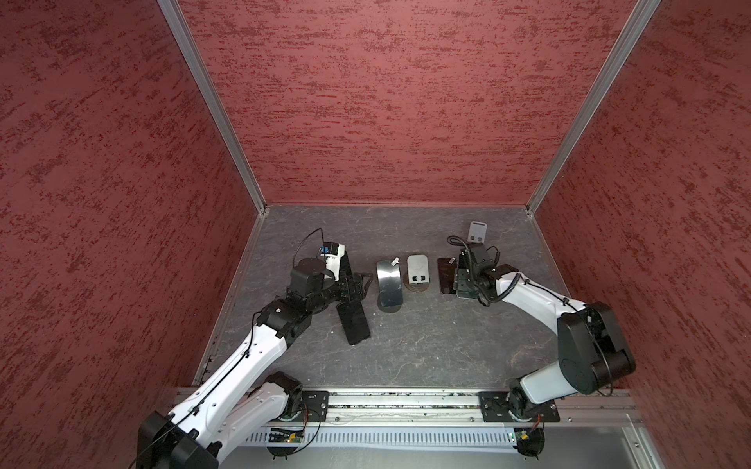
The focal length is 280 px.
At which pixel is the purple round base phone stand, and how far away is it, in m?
(477, 233), 1.039 m
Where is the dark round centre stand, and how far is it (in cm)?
(391, 303), 88.5 cm
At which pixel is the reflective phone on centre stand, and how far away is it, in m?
(390, 299), 0.889 m
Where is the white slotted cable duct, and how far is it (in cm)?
(312, 436), 71.2 cm
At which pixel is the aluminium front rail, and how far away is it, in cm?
(348, 407), 76.6 cm
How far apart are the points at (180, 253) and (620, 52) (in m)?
1.332
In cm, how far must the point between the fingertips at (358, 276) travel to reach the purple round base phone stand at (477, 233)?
50.2
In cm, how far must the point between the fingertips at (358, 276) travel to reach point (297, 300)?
22.4
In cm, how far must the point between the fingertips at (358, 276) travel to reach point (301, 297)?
22.5
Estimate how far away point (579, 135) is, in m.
0.976
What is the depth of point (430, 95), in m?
0.887
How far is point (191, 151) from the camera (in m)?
0.818
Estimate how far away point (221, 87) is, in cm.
88.4
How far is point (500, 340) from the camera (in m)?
0.879
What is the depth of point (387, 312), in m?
0.927
